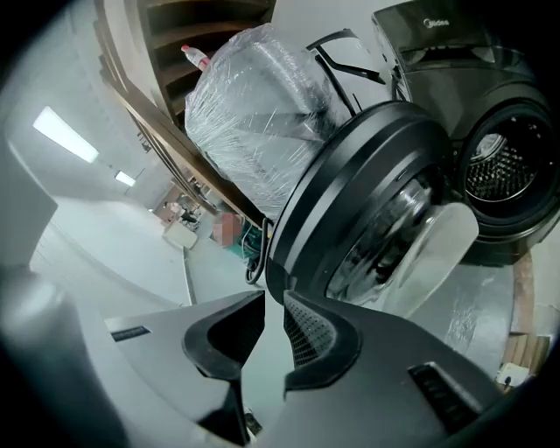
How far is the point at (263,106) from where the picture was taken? Close to 13.4 in.
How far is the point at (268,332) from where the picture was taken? Close to 27.3 in.
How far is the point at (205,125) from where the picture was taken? Close to 17.7 in.
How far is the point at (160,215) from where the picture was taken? Close to 144.0 in.
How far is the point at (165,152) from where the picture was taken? Close to 48.0 in.
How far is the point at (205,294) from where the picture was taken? Close to 52.3 in.
